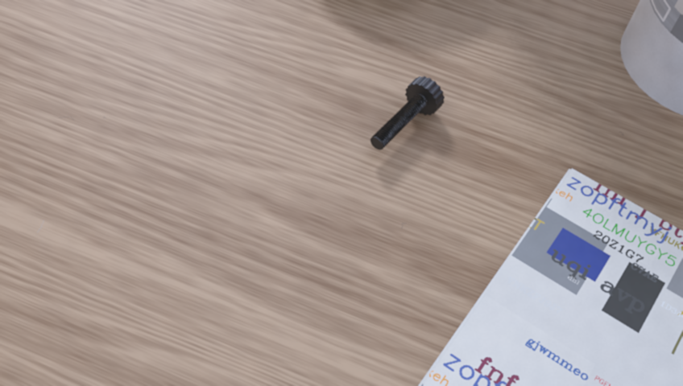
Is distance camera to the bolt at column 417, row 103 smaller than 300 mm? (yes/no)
no
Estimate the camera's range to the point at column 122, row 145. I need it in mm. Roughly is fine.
The point at column 122, row 145 has a depth from the camera of 386 mm.
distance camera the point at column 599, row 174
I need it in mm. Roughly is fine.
Relative to the camera, the point at column 599, row 174 sits at a depth of 402 mm.
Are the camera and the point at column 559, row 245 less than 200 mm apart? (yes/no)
no
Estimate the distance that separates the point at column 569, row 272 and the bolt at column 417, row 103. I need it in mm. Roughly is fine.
The point at column 569, row 272 and the bolt at column 417, row 103 sit about 112 mm from each other.
